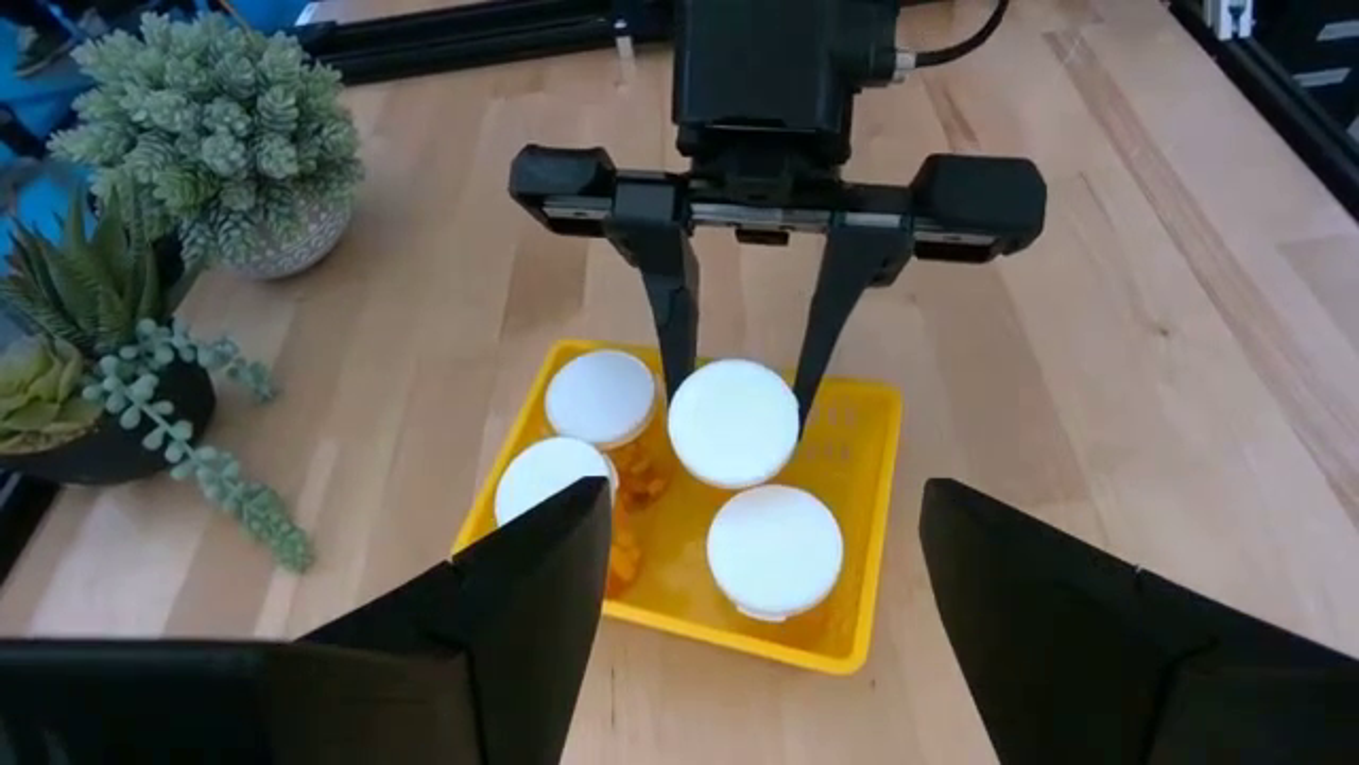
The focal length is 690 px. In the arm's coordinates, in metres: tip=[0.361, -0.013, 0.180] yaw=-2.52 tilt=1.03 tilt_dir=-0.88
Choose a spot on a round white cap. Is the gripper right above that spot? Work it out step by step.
Round white cap: pixel (776, 545)
Where the gripper would land: (769, 752)
Error right in the picture ≈ 0.006 m
Error up in the picture ≈ 0.048 m
Picture right, in the arm's axes = (cos(yaw), sin(yaw)) = (cos(-2.52), sin(-2.52)) = (-0.813, -0.582)
Picture up, in the arm's axes = (-sin(yaw), cos(yaw)) = (0.582, -0.813)
Move = error right · picture right + error up · picture up = 0.006 · (-0.813, -0.582) + 0.048 · (0.582, -0.813) = (0.023, -0.043) m
Target = tip + move = (0.361, -0.013) + (0.023, -0.043) = (0.384, -0.056) m
Length of the move = √(0.023² + (-0.043)²) = 0.049 m
Lined up (within 0.02 m)? 0.049 ≥ 0.02, so no
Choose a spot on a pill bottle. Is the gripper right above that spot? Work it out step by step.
Pill bottle: pixel (601, 402)
Where the gripper would land: (769, 752)
Error right in the picture ≈ -0.056 m
Error up in the picture ≈ 0.112 m
Picture right, in the arm's axes = (cos(yaw), sin(yaw)) = (cos(-2.52), sin(-2.52)) = (-0.813, -0.582)
Picture up, in the arm's axes = (-sin(yaw), cos(yaw)) = (0.582, -0.813)
Move = error right · picture right + error up · picture up = -0.056 · (-0.813, -0.582) + 0.112 · (0.582, -0.813) = (0.111, -0.058) m
Target = tip + move = (0.361, -0.013) + (0.111, -0.058) = (0.472, -0.071) m
Length of the move = √(0.111² + (-0.058)²) = 0.125 m
Lined up (within 0.02 m)? 0.125 ≥ 0.02, so no
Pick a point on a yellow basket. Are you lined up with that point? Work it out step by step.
Yellow basket: pixel (861, 434)
Where the gripper would land: (769, 752)
Error right in the picture ≈ 0.046 m
Error up in the picture ≈ 0.112 m
Picture right, in the arm's axes = (cos(yaw), sin(yaw)) = (cos(-2.52), sin(-2.52)) = (-0.813, -0.582)
Picture up, in the arm's axes = (-sin(yaw), cos(yaw)) = (0.582, -0.813)
Move = error right · picture right + error up · picture up = 0.046 · (-0.813, -0.582) + 0.112 · (0.582, -0.813) = (0.028, -0.118) m
Target = tip + move = (0.361, -0.013) + (0.028, -0.118) = (0.389, -0.131) m
Length of the move = √(0.028² + (-0.118)²) = 0.121 m
Lined up (within 0.02 m)? 0.121 ≥ 0.02, so no
